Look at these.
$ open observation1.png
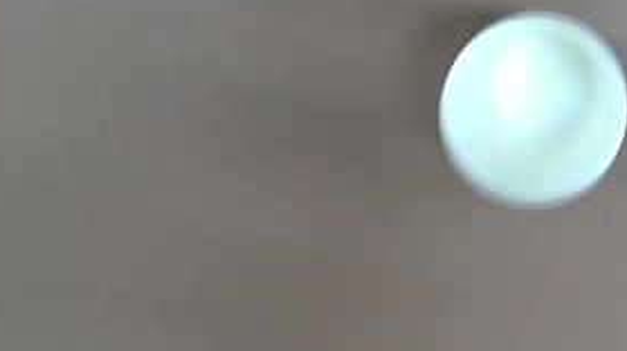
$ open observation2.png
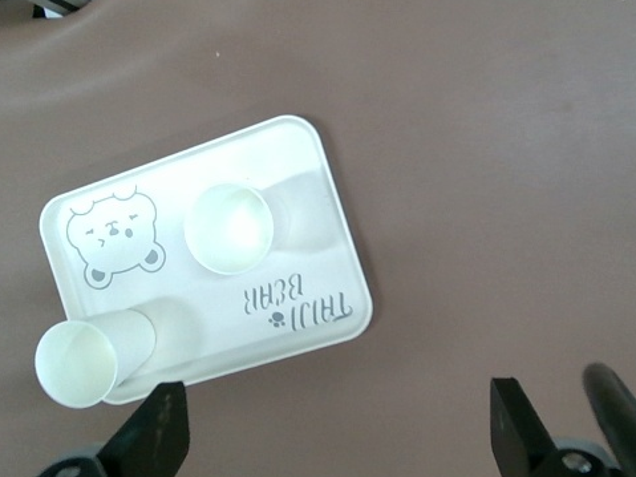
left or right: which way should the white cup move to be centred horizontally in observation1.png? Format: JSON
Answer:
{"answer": "left"}
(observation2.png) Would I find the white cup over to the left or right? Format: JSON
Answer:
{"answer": "left"}
